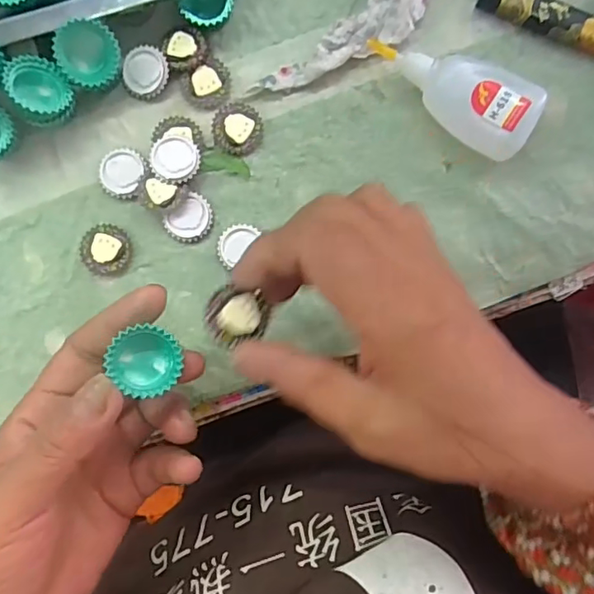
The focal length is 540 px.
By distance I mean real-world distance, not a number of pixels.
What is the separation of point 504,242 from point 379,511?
0.550ft

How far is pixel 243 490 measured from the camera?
316 millimetres

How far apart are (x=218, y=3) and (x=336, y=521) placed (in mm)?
292

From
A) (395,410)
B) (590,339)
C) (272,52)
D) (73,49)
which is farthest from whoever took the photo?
(590,339)

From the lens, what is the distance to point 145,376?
247 mm

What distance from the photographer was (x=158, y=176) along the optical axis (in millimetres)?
300

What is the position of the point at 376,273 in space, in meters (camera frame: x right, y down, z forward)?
(0.028, -0.008, 0.189)

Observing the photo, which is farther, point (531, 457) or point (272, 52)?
point (272, 52)

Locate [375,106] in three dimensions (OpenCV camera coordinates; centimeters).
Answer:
(4.6, -11.0, 31.4)

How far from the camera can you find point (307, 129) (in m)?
0.315

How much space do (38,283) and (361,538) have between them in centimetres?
22.5

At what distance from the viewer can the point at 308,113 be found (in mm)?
314

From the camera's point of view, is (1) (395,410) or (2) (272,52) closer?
(1) (395,410)

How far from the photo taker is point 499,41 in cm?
31.9

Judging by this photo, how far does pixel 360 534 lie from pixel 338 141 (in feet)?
0.709

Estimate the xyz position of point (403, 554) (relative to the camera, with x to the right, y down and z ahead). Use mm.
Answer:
(48, 116, 244)

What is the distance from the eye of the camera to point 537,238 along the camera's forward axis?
1.042 feet

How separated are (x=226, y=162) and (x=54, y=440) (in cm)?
17.5

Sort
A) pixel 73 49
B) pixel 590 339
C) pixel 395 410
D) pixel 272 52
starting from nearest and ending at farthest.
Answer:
pixel 395 410, pixel 73 49, pixel 272 52, pixel 590 339

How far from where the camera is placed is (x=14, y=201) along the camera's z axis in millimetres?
311

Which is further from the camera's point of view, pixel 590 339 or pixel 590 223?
pixel 590 339

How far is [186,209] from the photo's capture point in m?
0.306

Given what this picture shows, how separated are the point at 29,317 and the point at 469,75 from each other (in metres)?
0.277
